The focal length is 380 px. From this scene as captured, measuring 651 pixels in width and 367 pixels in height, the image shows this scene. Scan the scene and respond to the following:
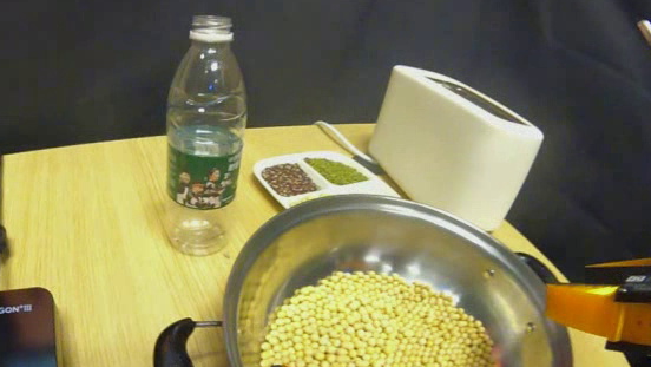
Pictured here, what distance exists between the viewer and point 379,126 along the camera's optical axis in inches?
22.42

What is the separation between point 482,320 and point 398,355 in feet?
0.352

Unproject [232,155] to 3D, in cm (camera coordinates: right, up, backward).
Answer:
(-7.5, 2.6, -30.1)

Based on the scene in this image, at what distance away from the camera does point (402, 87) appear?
503mm

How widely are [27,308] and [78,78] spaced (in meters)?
0.428

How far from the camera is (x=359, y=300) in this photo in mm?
312

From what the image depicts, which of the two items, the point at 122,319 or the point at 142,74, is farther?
the point at 142,74

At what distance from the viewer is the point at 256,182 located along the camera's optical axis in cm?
48.4

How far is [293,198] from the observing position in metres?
0.452

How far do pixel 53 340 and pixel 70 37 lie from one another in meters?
0.479

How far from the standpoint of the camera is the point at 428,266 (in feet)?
1.165

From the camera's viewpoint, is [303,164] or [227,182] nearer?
[227,182]

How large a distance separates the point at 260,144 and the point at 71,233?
344 millimetres

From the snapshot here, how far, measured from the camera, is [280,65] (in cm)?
65.8

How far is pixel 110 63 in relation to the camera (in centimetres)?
47.3

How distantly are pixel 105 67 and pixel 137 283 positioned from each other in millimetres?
389

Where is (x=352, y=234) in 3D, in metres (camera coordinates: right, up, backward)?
(0.025, -0.050, -0.340)

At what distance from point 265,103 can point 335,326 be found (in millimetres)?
518

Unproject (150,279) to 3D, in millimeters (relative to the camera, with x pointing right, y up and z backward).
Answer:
(-152, -98, -300)

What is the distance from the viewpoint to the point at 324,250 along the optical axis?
0.328 meters

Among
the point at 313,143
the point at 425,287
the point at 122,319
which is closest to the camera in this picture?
the point at 122,319

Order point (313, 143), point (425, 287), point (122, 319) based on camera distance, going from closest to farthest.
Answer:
point (122, 319), point (425, 287), point (313, 143)

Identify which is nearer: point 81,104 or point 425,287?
point 425,287
